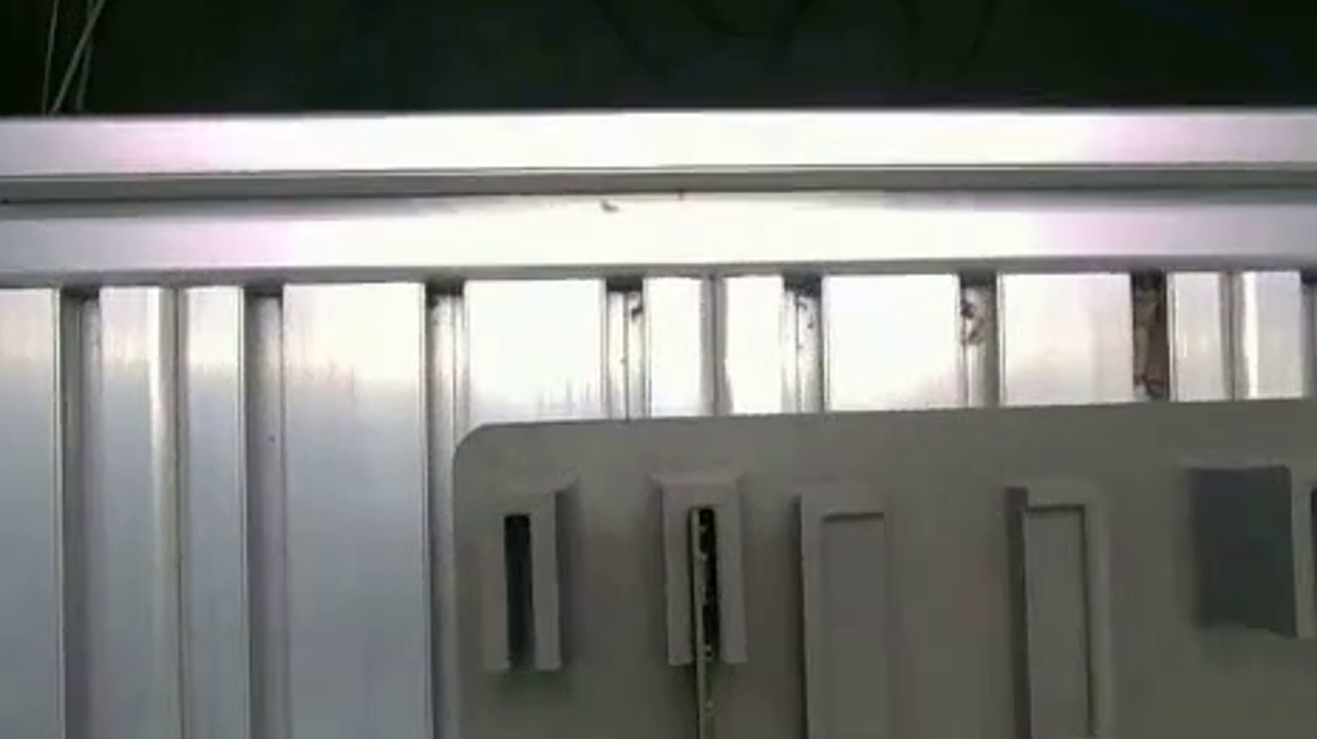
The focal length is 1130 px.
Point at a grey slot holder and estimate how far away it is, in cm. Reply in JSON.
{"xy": [1057, 533], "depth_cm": 23.6}
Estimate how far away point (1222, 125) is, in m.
0.26
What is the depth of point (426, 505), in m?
0.25
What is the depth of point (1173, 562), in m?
0.25
